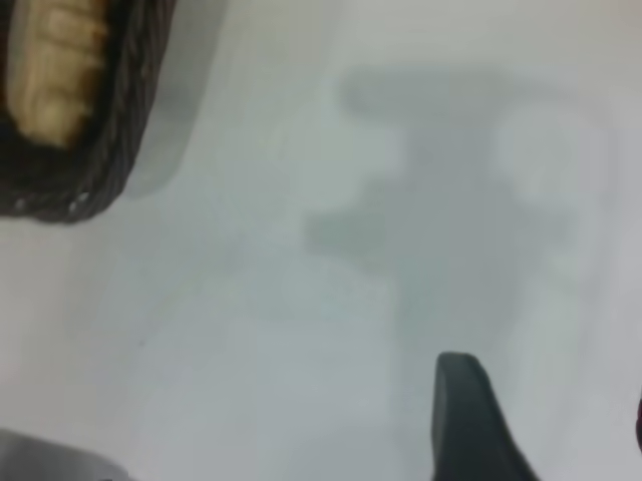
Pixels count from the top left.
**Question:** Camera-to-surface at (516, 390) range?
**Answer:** 15.4 in from the camera.

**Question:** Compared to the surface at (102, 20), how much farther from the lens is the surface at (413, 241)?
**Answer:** That's about 3.3 in.

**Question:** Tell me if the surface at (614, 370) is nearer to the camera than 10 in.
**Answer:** No.

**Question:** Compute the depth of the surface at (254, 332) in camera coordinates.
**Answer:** 15.1 in.

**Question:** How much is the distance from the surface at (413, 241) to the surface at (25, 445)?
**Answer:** They're about 11.1 in apart.

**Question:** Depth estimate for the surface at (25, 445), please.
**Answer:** It's roughly 15.7 in from the lens.

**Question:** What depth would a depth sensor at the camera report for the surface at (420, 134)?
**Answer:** Maybe 14.1 in.

